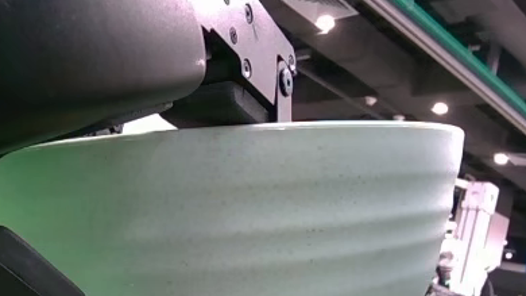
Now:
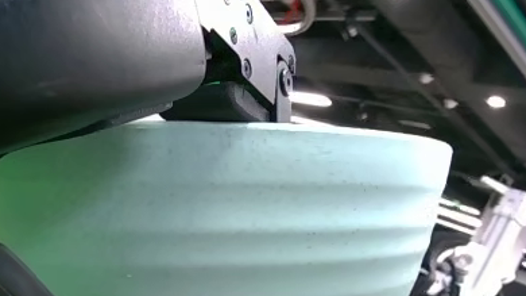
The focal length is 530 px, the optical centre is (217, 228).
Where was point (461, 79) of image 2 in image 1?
[403, 94]
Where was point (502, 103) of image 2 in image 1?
[446, 108]
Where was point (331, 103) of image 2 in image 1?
hidden
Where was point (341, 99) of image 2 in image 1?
hidden
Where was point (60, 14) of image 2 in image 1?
on the gripper
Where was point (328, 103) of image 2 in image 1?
hidden
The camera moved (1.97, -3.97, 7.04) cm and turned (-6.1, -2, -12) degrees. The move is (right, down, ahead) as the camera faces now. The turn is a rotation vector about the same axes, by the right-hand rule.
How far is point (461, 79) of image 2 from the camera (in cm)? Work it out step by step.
Match in image 1: (403, 94)
Lens distortion: small
Corrected for the turn = (403, 94) rotated by (6.1, 2, 12) degrees = (461, 76)
Disparity in y = 76 - 79 = -3 px, too small to triangulate
Depth by eye ≈ 518.8 cm
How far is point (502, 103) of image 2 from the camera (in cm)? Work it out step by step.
Match in image 1: (446, 108)
Lens distortion: small
Corrected for the turn = (446, 108) rotated by (6.1, 2, 12) degrees = (501, 100)
Disparity in y = 100 - 103 = -3 px, too small to triangulate
Depth by eye ≈ 521.9 cm
